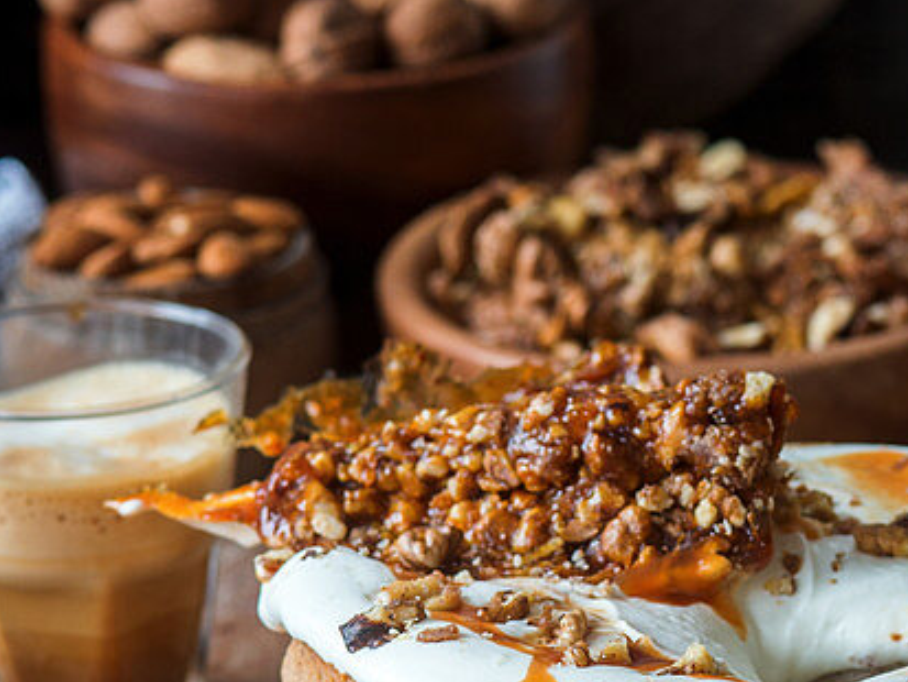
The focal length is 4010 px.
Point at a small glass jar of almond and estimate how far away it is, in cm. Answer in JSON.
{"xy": [194, 267], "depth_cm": 89.9}
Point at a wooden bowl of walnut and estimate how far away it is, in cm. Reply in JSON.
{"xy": [825, 381], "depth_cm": 86.2}
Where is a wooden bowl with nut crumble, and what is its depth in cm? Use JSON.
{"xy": [744, 280], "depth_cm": 89.5}
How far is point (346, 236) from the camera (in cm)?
96.7
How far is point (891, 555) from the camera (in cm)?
74.3
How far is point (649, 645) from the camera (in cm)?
70.8
